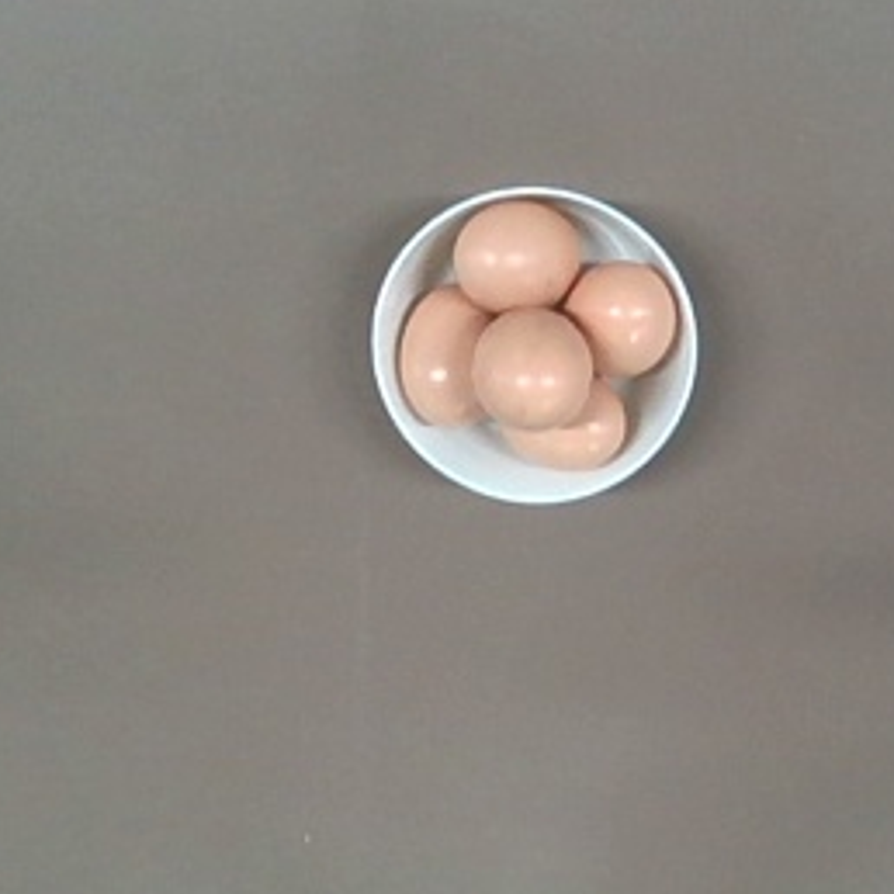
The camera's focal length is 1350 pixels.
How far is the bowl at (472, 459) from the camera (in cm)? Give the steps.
True size: about 12.1 cm
Edges: (372, 346), (694, 346)
Apparent size = 694 - 372 = 322 px
Depth = focal length * true size / apparent size = 1350 * 12.1 / 322 = 50.7 cm
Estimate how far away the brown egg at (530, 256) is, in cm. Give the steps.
True size: about 4.5 cm
Edges: (455, 256), (580, 256)
Apparent size = 580 - 455 = 125 px
Depth = focal length * true size / apparent size = 1350 * 4.5 / 125 = 48.6 cm
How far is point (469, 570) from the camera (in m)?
0.58
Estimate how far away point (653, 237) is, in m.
0.52
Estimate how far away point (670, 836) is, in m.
0.63
